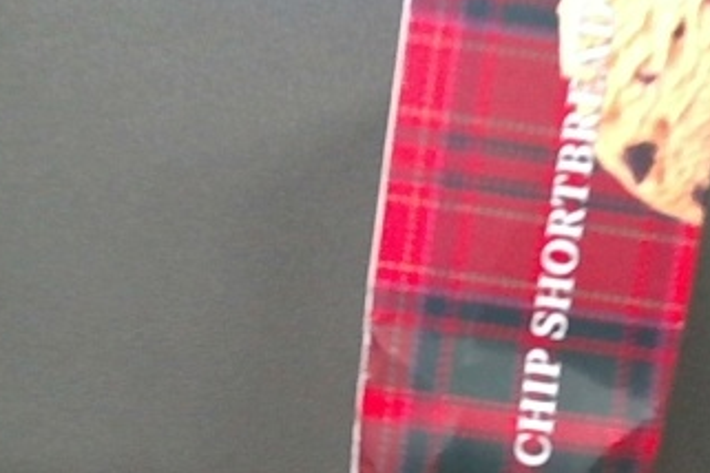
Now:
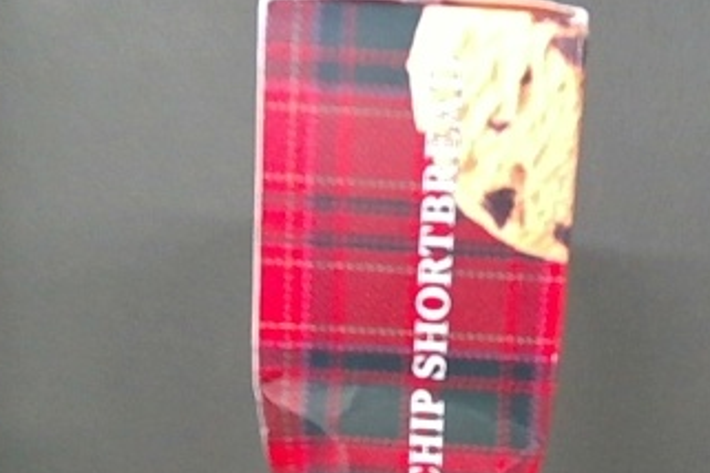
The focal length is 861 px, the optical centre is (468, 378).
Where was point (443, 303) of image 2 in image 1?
moved
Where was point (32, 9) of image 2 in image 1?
out of view
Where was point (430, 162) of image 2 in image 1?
moved
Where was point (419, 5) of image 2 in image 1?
moved
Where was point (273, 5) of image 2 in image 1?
moved
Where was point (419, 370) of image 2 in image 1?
moved
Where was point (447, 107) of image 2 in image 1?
moved
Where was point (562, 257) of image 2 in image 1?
moved
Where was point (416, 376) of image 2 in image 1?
moved
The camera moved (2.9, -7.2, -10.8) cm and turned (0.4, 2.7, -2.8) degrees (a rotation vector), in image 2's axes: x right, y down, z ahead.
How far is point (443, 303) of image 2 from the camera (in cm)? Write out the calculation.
Same point in image 1: it moved, so can't triangulate
Estimated depth ≈ 10.9 cm
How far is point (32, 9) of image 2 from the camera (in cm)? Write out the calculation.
Same point in image 1: out of view, so can't triangulate
Estimated depth ≈ 26.0 cm
